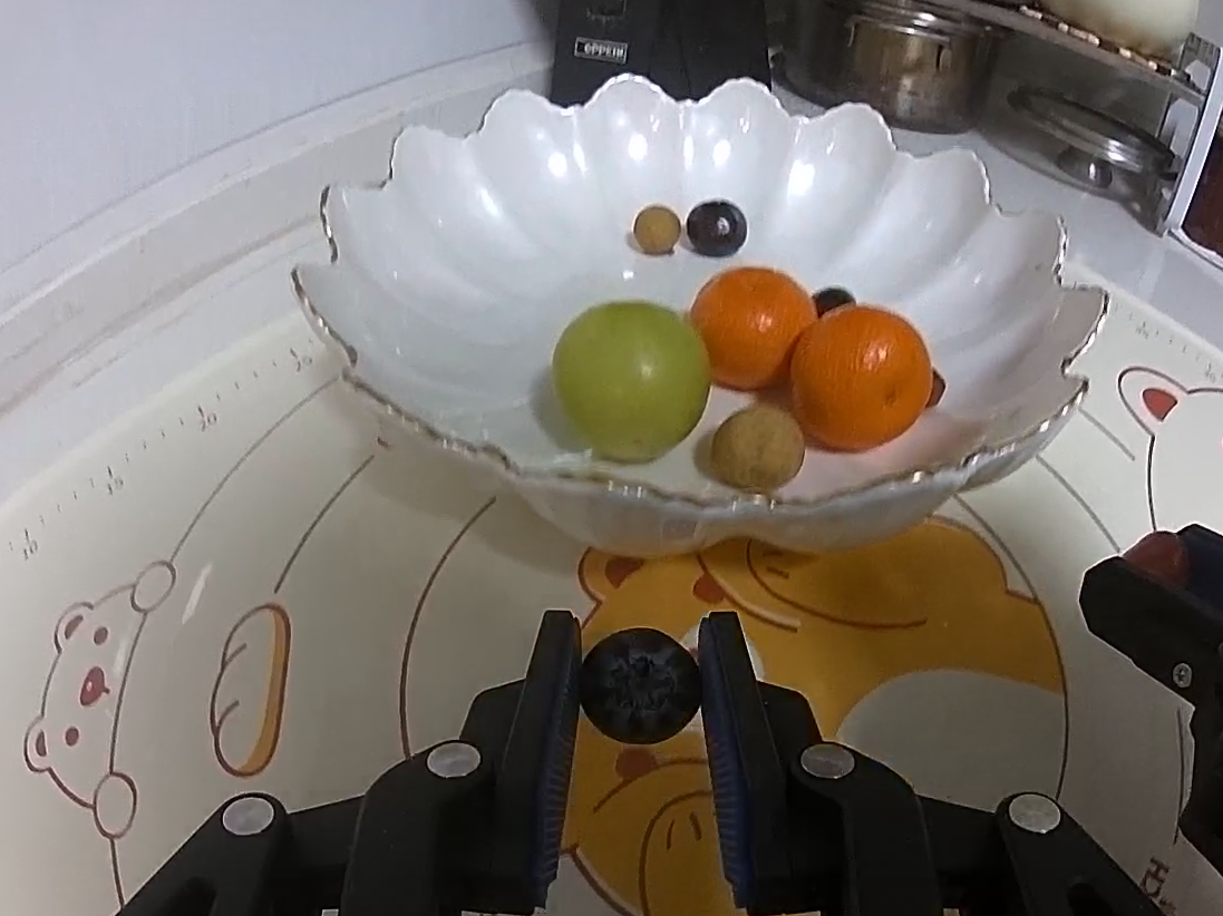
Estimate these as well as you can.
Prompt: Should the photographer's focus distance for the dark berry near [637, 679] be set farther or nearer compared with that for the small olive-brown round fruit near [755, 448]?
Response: Nearer.

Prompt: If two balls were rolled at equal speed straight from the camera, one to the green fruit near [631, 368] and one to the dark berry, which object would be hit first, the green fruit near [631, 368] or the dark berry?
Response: The dark berry.

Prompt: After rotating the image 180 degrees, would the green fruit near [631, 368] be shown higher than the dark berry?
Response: No.

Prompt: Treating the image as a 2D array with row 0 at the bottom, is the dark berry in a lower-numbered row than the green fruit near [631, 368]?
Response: Yes.

